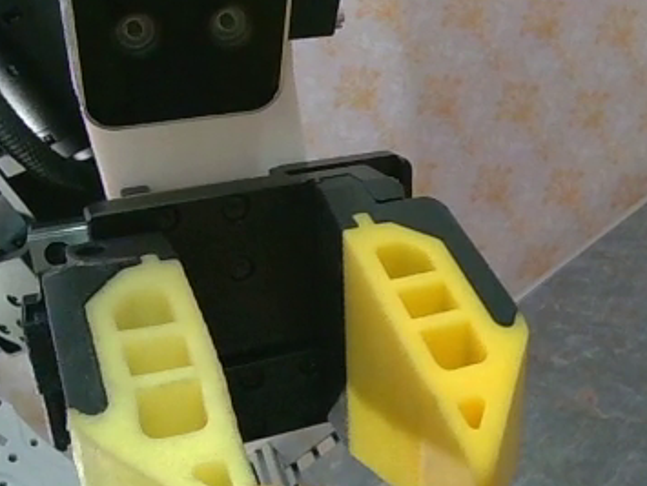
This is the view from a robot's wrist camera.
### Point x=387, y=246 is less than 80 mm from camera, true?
No.

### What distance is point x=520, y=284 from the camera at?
882 mm.

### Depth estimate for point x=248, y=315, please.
173 mm.

